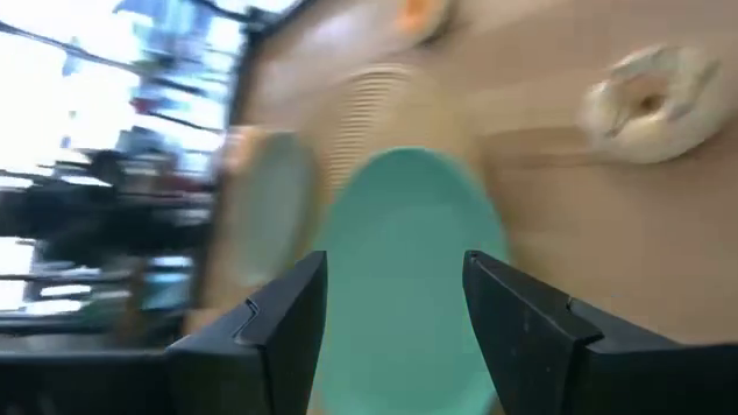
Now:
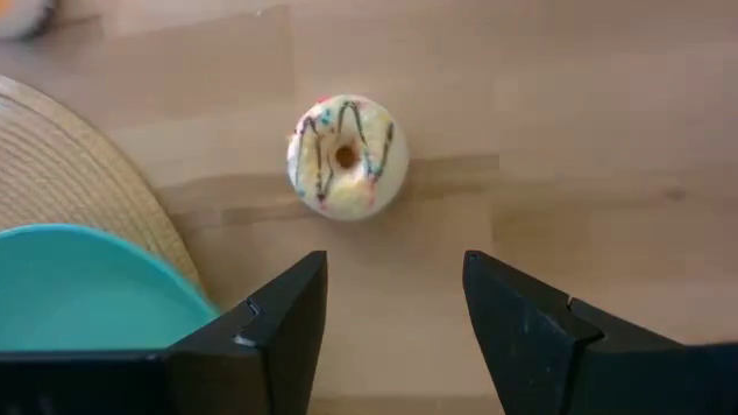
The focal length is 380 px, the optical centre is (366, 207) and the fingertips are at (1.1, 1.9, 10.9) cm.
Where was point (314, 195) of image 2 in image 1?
[608, 131]
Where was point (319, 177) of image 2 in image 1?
[616, 117]
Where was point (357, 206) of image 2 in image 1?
[653, 144]
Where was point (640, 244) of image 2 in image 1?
out of view
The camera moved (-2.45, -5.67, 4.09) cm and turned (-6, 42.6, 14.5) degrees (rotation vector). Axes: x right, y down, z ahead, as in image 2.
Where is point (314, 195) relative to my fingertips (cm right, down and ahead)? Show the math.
Match in image 1: (608, 131)
Lens distortion: small
With the camera's turn undone = (608, 131) rotated by (6, -42.6, -14.5) degrees = (274, 82)
Disparity in y = 82 − 195 = -113 px
Pixels from centre = 82 − 207 = -125 px
Depth = (focal length × move down − pixels from centre × move ahead) ÷ disparity = (380 × (-5.67) − (-125) × 4.09) ÷ (-113) = (-2154.6 − (-511.25)) ÷ (-113) = -1643.35 ÷ (-113) = 14.5 cm
Right of the camera = (x − centre x) × depth ÷ focal length = (314 − 366) × 14.5 ÷ 380 = -2.0 cm
Down from the camera = (y − centre y) × depth ÷ focal length = (195 − 207) × 14.5 ÷ 380 = -0.5 cm
Offset = (right, down, depth) − fingertips = (-2.0, -0.5, 14.5) − (1.1, 1.9, 10.9) = (-3.1, -2.4, 3.6) cm
If I closed now, would that point be between the fingertips? no
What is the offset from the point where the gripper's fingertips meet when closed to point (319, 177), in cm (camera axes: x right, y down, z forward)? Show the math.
Match in image 1: (616, 117)
Lens distortion: small
With the camera's turn undone = (616, 117) rotated by (6, -42.6, -14.5) degrees = (278, 69)
Disparity in y = 69 − 177 = -108 px
Pixels from centre = 69 − 207 = -138 px
Depth = (focal length × move down − pixels from centre × move ahead) ÷ disparity = (380 × (-5.67) − (-138) × 4.09) ÷ (-108) = (-2154.6 − (-564.42)) ÷ (-108) = -1590.18 ÷ (-108) = 14.7 cm
Right of the camera = (x − centre x) × depth ÷ focal length = (319 − 366) × 14.7 ÷ 380 = -1.8 cm
Down from the camera = (y − centre y) × depth ÷ focal length = (177 − 207) × 14.7 ÷ 380 = -1.2 cm
Offset = (right, down, depth) − fingertips = (-1.8, -1.2, 14.7) − (1.1, 1.9, 10.9) = (-2.9, -3.1, 3.8) cm
If I closed now, would that point be between the fingertips? no
